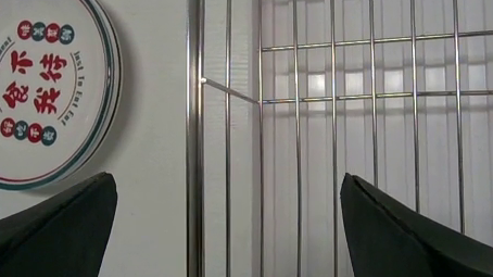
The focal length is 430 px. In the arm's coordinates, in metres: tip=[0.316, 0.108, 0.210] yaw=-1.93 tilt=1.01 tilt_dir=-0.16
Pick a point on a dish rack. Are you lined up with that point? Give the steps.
Dish rack: pixel (389, 22)
Going straight down, the gripper lands at: (311, 181)
Gap right in the image ≈ 0.059 m
Gap up in the image ≈ 0.116 m
Image right, in the arm's axes = (cos(yaw), sin(yaw)) = (cos(-1.93), sin(-1.93)) = (-0.352, -0.936)
Image up, in the arm's axes = (-sin(yaw), cos(yaw)) = (0.936, -0.352)
Move = gap right × image right + gap up × image up = 0.059 × (-0.352, -0.936) + 0.116 × (0.936, -0.352) = (0.088, -0.096) m
Goal = tip + move = (0.316, 0.108) + (0.088, -0.096) = (0.404, 0.012) m
Distance to move = √(0.088² + (-0.096)²) = 0.130 m
Lined up (within 0.02 m)? 0.130 ≥ 0.02, so no
